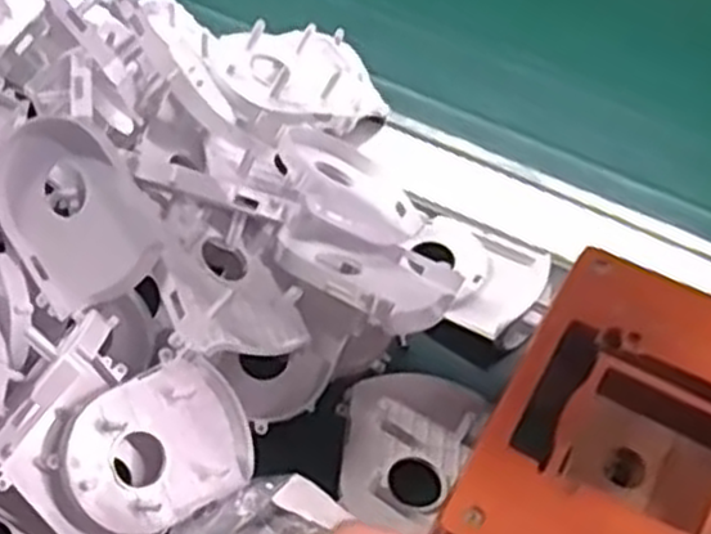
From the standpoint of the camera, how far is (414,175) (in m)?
0.549

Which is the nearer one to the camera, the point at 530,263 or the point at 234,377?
the point at 234,377

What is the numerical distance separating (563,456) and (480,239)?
0.479 ft

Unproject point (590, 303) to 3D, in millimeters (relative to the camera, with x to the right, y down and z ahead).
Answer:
(92, 16, 411)

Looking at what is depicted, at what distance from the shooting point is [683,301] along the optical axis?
16.61 inches

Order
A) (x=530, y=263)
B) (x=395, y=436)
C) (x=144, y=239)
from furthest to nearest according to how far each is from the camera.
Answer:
(x=530, y=263) > (x=395, y=436) > (x=144, y=239)

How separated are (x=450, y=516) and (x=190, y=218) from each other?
165 mm

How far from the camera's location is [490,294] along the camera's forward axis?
487 mm

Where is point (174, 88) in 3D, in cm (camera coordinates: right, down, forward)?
(-8.7, -8.5, 43.7)

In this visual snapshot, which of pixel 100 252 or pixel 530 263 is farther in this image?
pixel 530 263

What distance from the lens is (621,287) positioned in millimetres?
419

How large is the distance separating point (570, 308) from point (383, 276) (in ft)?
0.273

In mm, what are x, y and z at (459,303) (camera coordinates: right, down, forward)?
(49, 19, 484)

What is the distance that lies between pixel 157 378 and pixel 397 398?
0.117m

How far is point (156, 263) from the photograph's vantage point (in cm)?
39.2

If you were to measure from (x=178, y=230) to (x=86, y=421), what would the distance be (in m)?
0.094

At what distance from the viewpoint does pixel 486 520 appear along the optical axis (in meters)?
0.351

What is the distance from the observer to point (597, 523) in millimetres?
358

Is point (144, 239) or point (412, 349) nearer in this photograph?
point (144, 239)

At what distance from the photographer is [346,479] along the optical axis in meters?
0.416

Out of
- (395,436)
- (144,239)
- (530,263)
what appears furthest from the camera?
(530,263)

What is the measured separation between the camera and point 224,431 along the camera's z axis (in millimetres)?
402

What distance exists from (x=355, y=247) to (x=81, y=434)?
0.167 meters
